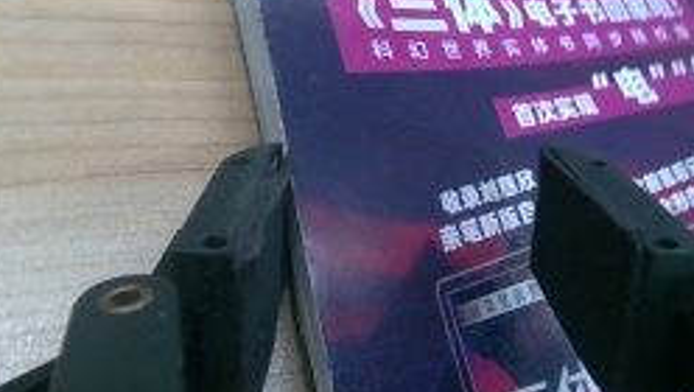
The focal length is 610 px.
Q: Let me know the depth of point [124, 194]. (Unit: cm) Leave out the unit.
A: 11.0
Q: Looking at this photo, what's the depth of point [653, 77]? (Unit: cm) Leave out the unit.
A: 16.0
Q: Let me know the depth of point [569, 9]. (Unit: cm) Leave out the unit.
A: 16.1
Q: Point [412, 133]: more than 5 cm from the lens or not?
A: Yes
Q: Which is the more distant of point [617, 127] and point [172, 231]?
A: point [617, 127]
